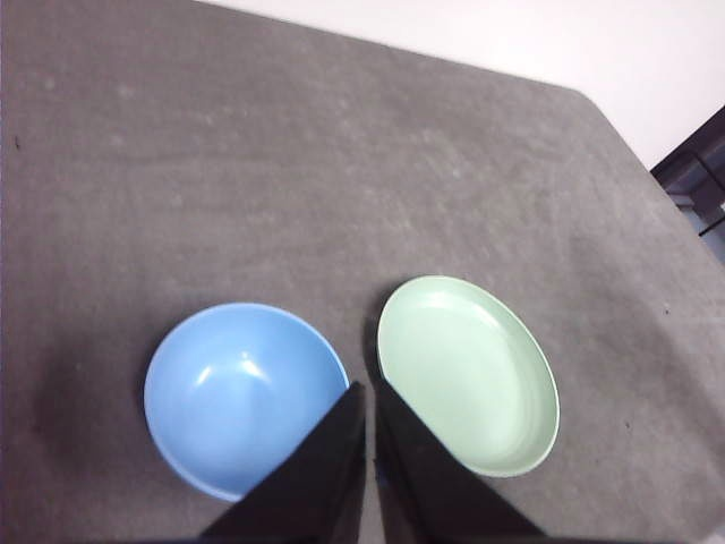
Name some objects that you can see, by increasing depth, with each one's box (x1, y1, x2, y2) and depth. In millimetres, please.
- blue bowl: [144, 303, 349, 501], 387 mm
- light green plate: [377, 277, 560, 476], 502 mm

